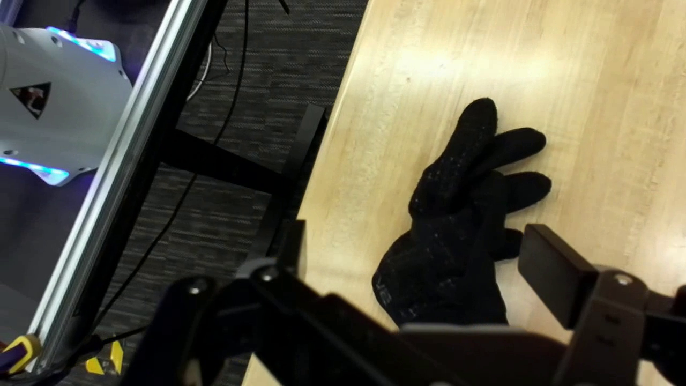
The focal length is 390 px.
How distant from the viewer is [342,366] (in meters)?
0.081

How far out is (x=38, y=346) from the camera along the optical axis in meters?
0.428

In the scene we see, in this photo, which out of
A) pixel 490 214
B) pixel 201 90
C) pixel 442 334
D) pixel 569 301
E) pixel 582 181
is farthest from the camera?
pixel 201 90

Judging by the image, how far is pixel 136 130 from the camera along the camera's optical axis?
440mm

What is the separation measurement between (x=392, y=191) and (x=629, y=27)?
8.08 inches

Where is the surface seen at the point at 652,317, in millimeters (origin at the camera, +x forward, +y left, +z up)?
(105, -83, -33)

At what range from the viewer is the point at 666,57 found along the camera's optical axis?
0.274 meters

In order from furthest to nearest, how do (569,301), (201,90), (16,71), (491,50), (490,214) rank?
(201,90) → (16,71) → (491,50) → (490,214) → (569,301)

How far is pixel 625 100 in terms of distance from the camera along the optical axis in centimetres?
27.6

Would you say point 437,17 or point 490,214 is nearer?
point 490,214

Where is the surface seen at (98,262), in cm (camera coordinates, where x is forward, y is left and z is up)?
(45.6, 28.4, -8.1)

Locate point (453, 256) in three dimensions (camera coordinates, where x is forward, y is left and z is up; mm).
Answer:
(235, -65, -38)

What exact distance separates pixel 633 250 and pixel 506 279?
84 millimetres

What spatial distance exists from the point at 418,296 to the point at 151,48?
1.313 ft

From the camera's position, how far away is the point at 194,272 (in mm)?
1381

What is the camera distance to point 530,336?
0.094m

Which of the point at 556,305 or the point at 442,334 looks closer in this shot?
the point at 442,334

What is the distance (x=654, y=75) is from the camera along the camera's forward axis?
0.900ft

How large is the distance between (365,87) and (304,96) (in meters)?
1.061

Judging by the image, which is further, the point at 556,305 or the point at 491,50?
the point at 491,50

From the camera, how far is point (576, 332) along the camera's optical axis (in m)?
0.086

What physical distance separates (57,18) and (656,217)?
658mm

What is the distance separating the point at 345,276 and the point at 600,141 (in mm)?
206
